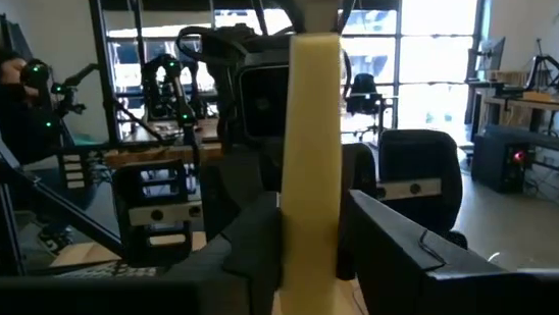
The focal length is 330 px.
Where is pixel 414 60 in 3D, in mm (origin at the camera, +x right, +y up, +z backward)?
(1903, 1364, -4603)

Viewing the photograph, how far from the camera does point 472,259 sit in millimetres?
64

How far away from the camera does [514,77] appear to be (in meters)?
3.583

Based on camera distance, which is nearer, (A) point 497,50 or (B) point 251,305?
(B) point 251,305

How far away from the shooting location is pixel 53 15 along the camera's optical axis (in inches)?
133.59

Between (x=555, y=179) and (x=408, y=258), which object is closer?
(x=408, y=258)

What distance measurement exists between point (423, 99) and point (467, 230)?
264.0 cm

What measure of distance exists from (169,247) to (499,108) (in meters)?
4.118

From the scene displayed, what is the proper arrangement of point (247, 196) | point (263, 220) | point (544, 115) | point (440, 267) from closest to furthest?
point (440, 267) < point (263, 220) < point (247, 196) < point (544, 115)

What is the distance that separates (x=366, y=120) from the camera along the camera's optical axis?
15.817 ft

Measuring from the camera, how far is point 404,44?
15.074 feet

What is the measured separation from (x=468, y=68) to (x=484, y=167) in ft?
4.744

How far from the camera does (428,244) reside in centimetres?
6.9

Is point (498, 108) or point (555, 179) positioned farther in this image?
point (498, 108)

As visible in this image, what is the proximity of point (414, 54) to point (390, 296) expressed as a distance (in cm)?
510.9

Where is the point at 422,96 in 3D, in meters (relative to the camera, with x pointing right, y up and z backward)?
(2.028, 0.867, -4.637)

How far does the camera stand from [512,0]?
3903 millimetres

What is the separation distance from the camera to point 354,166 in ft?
0.526

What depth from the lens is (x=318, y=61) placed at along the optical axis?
0.307 ft

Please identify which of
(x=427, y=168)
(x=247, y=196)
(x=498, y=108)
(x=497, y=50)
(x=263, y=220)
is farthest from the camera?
(x=497, y=50)

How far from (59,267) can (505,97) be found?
3.867 m

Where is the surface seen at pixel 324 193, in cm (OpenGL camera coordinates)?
(1.3, -1.0, -9.5)

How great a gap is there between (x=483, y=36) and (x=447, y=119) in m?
1.173
